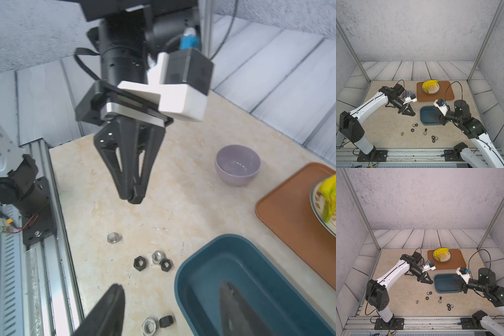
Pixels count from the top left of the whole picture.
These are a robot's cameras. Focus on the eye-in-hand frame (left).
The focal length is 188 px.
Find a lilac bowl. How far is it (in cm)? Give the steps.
Pixel: (237, 165)
Endpoints: (224, 181), (249, 147)
Apparent size = √((249 - 224)² + (181 - 147)²) = 42 px
True size ≈ 11.1 cm
Distance from the camera = focal length · true size / apparent size = 188 · 11.1 / 42 = 49.7 cm
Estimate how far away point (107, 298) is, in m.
0.080
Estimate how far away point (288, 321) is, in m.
0.315
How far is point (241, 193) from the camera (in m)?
0.479
